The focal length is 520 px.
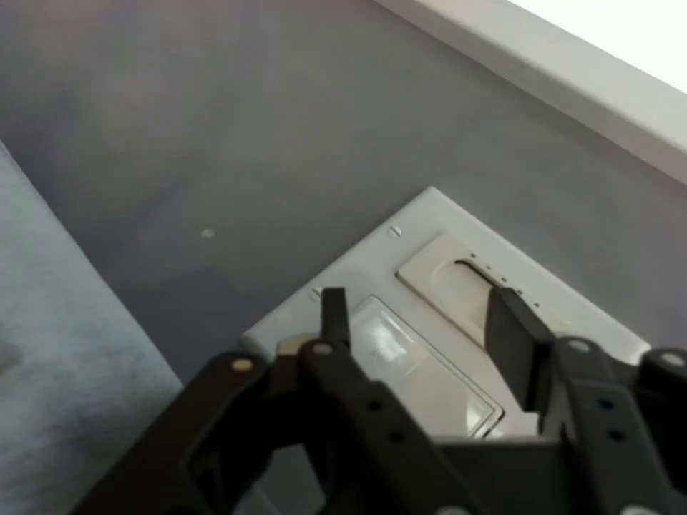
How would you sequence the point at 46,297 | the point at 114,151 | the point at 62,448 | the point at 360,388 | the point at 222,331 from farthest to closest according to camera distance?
the point at 114,151, the point at 222,331, the point at 46,297, the point at 62,448, the point at 360,388

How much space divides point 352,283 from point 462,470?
127 millimetres

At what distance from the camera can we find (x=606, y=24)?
0.319 meters

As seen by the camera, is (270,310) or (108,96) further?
(108,96)

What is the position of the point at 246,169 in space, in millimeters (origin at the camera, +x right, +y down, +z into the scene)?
(-47, -43, 251)

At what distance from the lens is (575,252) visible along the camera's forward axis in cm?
22.7

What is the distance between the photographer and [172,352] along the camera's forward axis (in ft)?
0.656

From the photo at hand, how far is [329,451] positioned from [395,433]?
0.022m

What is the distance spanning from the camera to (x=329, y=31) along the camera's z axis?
31.1cm

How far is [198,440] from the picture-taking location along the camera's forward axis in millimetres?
92

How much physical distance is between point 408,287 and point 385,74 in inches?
5.44

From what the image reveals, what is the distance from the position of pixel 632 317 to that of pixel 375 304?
0.331ft

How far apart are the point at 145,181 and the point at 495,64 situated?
194 millimetres

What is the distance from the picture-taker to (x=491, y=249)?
0.222 meters

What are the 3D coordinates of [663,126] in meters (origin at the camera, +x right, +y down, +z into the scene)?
(0.149, -0.062, 0.253)

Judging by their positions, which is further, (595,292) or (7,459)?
(595,292)

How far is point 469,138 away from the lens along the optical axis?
10.43 inches

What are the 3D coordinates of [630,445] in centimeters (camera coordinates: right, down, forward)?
(4.6, 3.0, 8.6)

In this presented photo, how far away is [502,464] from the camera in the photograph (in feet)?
0.297

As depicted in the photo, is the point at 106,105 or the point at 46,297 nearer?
the point at 46,297

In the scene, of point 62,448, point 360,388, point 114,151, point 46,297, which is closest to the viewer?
point 360,388

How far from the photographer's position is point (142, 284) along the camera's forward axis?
0.708ft

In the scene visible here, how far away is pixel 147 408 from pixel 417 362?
0.313ft
